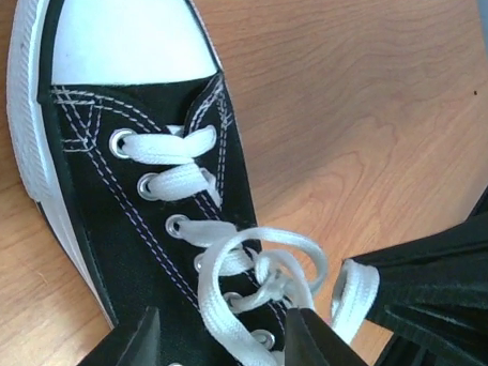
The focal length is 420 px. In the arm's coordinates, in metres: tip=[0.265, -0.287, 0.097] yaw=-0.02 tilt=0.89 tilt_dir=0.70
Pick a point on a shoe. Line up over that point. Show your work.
Shoe: pixel (123, 124)
Spot straight below the gripper: (101, 299)
Gap right in the picture ≈ -0.003 m
Gap up in the picture ≈ 0.056 m
Picture right, in the arm's axes = (cos(yaw), sin(yaw)) = (cos(-0.02), sin(-0.02)) = (1.000, -0.020)
Picture up, in the arm's axes = (-sin(yaw), cos(yaw)) = (0.020, 1.000)
Move = gap right * picture right + gap up * picture up = -0.003 * (1.000, -0.020) + 0.056 * (0.020, 1.000) = (-0.002, 0.056) m
Goal = tip + move = (0.265, -0.287) + (-0.002, 0.056) = (0.263, -0.231) m
Length of the move = sqrt((-0.002)^2 + 0.056^2) = 0.056 m
Lined up already (within 0.02 m)? 0.056 >= 0.02, so no
